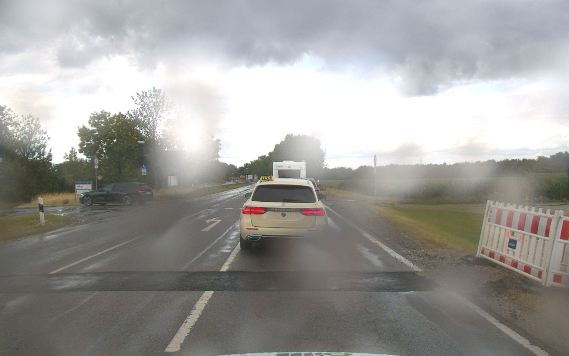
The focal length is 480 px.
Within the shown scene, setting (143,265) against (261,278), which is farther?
(261,278)

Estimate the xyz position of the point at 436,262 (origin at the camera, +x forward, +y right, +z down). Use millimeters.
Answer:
(8763, 2705, 1522)

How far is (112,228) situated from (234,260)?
26.7 ft

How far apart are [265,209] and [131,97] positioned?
51133 mm

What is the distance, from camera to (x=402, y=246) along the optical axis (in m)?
11.5

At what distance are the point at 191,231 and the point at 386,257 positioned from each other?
6.44m

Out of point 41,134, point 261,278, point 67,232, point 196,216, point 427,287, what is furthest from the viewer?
point 41,134

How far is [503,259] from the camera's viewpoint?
7.83 metres

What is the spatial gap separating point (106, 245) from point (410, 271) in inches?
280

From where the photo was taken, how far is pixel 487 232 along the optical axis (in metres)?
8.65

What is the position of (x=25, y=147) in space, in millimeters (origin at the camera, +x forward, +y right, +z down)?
(57110, -31424, -3090)

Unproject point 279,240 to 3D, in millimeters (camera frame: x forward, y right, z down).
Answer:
(9078, -195, 1181)

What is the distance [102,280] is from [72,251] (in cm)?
395

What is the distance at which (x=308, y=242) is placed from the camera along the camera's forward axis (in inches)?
359

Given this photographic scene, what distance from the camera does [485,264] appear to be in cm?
835

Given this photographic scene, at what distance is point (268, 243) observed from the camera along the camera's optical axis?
918cm

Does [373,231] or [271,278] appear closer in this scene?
[271,278]

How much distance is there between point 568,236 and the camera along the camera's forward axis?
639cm

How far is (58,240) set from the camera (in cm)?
1287

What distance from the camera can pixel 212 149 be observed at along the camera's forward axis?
250 feet

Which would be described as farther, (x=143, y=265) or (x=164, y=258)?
(x=164, y=258)

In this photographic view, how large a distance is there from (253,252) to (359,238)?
12.6ft

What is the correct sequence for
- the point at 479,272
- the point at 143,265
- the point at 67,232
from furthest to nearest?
the point at 67,232 > the point at 143,265 > the point at 479,272
